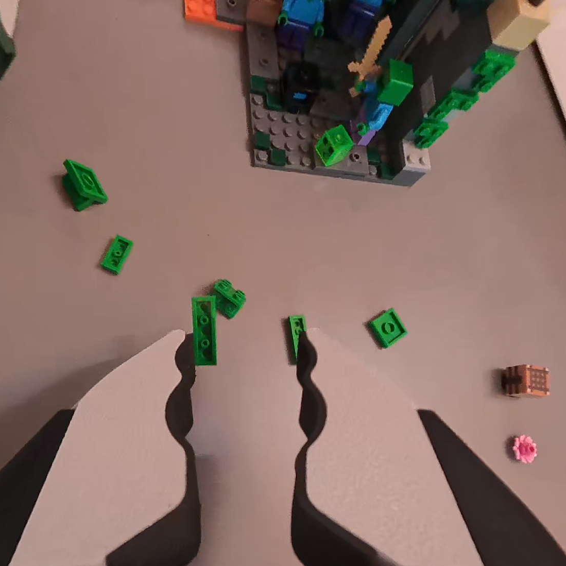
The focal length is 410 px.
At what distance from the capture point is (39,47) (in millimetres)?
208

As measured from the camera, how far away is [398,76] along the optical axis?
0.218 meters

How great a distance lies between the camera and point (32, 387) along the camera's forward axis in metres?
0.154

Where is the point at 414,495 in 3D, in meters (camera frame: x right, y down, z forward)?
(0.023, 0.038, 0.070)

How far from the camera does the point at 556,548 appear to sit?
0.205 ft

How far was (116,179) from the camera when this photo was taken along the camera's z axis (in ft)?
0.654

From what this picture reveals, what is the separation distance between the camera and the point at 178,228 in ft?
0.663

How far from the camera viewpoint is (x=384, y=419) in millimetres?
89

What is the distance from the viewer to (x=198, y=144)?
222 millimetres

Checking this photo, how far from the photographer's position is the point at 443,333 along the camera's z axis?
239 millimetres
